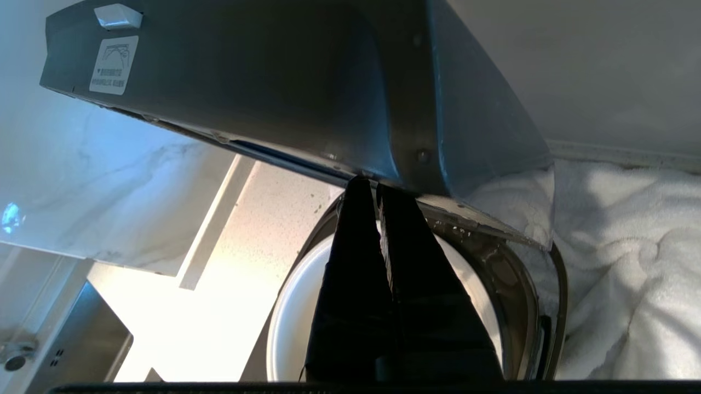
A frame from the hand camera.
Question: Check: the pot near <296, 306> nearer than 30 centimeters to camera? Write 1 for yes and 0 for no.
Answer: 0

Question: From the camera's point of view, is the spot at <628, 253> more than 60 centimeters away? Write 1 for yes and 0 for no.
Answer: 0

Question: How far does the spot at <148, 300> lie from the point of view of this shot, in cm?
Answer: 75.3

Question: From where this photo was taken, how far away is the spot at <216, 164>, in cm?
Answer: 72.3

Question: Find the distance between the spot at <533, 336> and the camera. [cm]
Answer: 26.7

